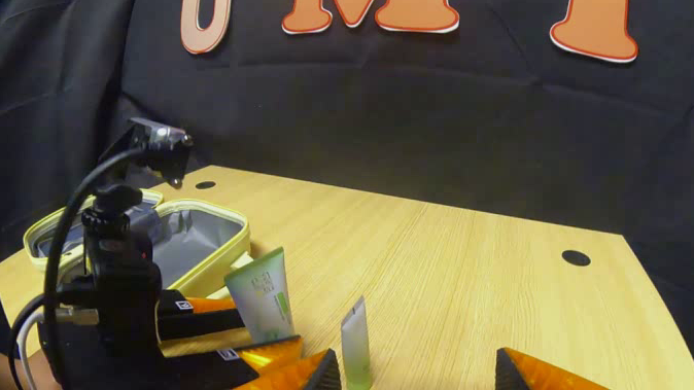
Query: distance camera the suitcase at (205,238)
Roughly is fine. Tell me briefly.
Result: The suitcase at (205,238) is at a depth of 50 centimetres.
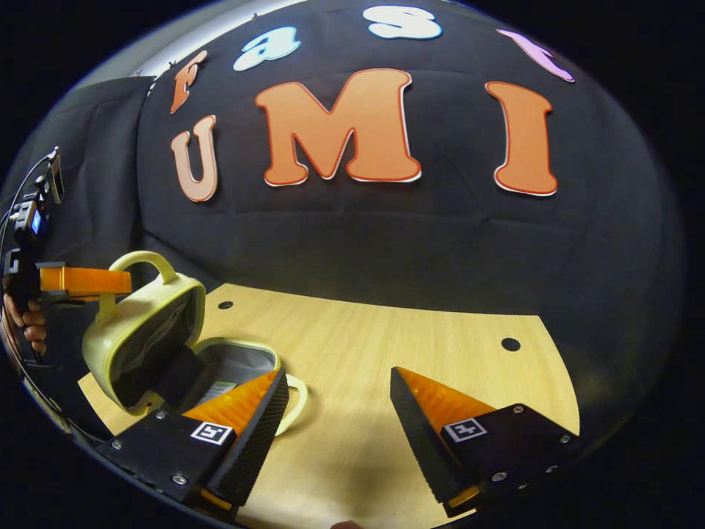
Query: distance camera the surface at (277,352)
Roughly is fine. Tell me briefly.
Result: The surface at (277,352) is at a depth of 48 centimetres.
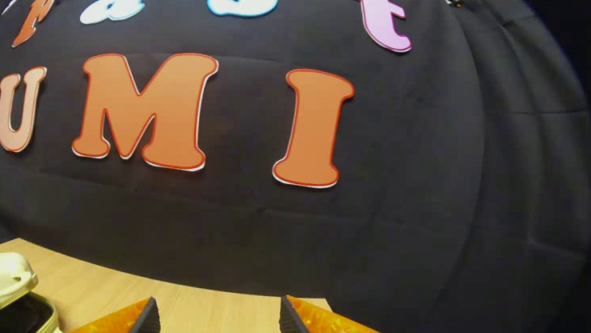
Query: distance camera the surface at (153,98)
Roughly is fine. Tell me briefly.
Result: The surface at (153,98) is at a depth of 49 centimetres.
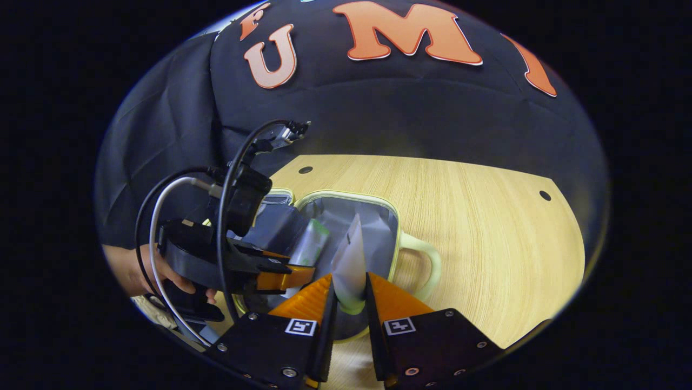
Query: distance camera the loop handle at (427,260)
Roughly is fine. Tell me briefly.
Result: The loop handle at (427,260) is at a depth of 27 centimetres.
